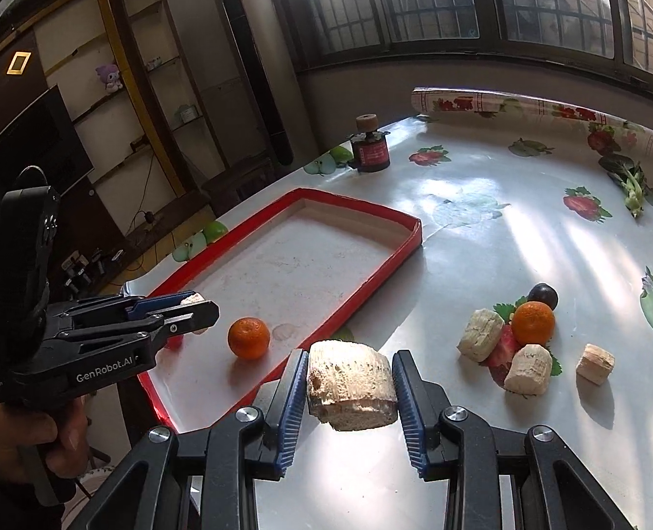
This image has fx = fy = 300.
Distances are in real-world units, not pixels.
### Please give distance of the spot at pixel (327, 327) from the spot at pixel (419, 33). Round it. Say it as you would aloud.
One hundred eighty-four centimetres.

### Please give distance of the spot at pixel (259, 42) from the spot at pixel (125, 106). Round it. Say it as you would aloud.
Ninety-six centimetres.

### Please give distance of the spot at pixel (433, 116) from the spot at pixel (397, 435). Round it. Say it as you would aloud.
Sixty-three centimetres.

